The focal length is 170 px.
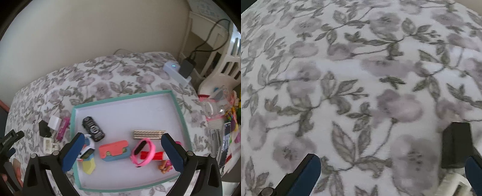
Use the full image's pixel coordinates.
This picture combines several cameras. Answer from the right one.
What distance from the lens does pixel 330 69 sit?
0.877 ft

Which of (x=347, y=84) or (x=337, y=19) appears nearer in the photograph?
(x=347, y=84)

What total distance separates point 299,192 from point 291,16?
1.372 feet

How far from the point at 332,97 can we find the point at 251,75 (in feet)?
0.667

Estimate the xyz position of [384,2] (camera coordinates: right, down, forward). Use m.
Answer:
(0.046, -0.226, 0.356)

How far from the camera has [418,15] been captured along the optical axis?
0.323m

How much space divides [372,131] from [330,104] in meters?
0.074

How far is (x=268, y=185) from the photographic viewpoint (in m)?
0.207

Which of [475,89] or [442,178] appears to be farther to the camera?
[475,89]

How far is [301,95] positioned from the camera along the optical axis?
26.4 cm

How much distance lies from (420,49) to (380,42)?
74 mm

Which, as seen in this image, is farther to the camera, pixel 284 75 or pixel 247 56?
pixel 247 56

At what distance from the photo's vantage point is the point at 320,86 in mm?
266

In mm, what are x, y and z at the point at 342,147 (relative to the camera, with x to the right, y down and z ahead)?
(-26, 65, 221)

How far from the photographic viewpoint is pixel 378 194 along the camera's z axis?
0.617 ft

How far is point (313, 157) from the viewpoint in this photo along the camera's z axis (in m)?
0.104

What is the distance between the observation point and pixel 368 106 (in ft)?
0.794
